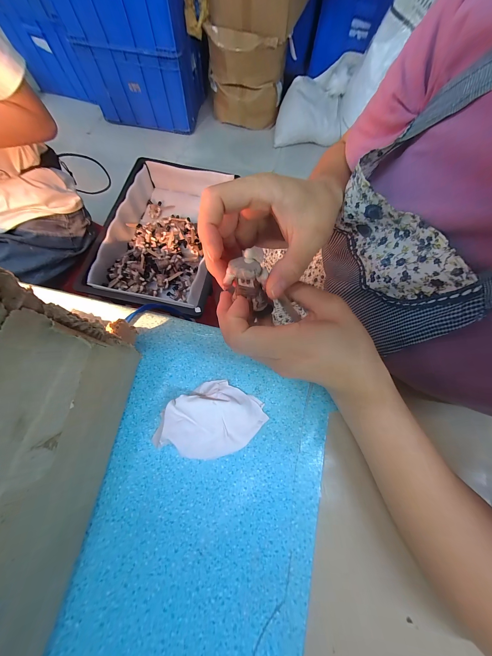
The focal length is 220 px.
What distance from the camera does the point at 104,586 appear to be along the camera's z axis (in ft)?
0.647

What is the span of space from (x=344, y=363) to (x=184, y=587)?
24.0cm

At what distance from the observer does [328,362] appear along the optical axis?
15.7 cm

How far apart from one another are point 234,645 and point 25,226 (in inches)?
31.03

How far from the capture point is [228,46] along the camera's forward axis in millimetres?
1261

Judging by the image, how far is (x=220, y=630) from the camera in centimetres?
18.7

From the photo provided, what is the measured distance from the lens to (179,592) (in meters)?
0.195

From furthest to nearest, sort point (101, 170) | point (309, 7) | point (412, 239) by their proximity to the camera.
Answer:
point (309, 7)
point (101, 170)
point (412, 239)

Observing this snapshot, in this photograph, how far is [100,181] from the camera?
729 millimetres

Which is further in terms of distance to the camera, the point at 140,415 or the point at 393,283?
the point at 140,415

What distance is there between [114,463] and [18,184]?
2.071ft

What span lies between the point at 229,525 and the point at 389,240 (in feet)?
0.992

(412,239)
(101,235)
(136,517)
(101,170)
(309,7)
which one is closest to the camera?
(412,239)

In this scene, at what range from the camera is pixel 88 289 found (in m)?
0.532

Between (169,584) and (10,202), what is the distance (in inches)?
29.29

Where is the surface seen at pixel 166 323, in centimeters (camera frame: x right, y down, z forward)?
(-9.8, -0.5, 27.4)

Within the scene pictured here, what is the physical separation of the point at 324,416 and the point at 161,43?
6.225 ft

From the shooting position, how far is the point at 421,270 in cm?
17.2

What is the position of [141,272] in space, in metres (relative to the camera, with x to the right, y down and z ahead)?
(-0.281, -0.149, 0.598)

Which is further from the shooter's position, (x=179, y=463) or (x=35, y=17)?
(x=35, y=17)

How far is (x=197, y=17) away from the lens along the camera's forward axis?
1.284 meters

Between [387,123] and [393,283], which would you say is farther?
[387,123]

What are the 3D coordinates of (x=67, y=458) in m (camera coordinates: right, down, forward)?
(-0.133, 0.097, 0.166)
